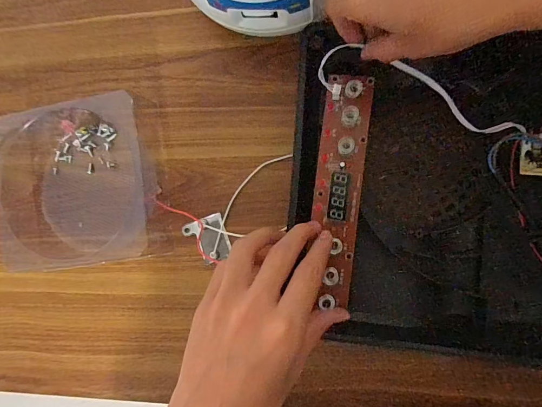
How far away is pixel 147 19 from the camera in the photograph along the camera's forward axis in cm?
38.9

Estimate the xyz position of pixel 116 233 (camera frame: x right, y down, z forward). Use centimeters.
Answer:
(-16.9, 3.3, 37.8)

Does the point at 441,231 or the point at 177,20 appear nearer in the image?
the point at 441,231

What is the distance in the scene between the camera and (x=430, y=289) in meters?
0.326

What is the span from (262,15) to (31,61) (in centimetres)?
28.9

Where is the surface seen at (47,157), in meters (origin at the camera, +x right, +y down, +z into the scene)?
(-0.255, -0.052, 0.395)

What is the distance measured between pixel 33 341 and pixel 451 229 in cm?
46.1

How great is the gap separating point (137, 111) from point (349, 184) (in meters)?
0.245

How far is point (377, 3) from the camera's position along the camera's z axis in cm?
21.3

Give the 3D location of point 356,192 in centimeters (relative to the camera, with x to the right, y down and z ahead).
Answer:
(7.3, -0.9, 29.6)

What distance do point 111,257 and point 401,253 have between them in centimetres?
30.4

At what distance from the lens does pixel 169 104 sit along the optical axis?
379 millimetres

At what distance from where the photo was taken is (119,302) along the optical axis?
0.378 metres

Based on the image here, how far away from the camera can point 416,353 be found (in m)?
0.325

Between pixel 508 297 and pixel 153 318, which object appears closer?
pixel 508 297

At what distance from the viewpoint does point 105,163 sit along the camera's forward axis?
1.256 feet

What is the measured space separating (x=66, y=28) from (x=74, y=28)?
10 mm

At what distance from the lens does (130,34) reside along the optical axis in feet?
1.286

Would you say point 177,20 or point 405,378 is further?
point 177,20

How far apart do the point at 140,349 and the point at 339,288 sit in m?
0.232

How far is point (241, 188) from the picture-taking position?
361 mm
